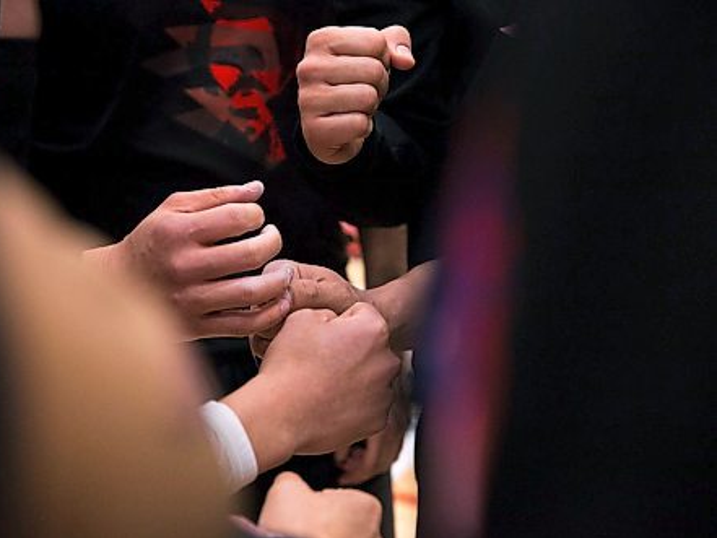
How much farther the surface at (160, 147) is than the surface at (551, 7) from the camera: 0.62m.
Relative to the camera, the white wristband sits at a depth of 1.34m.
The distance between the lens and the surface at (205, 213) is 1.51m.
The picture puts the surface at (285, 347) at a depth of 1.46m.
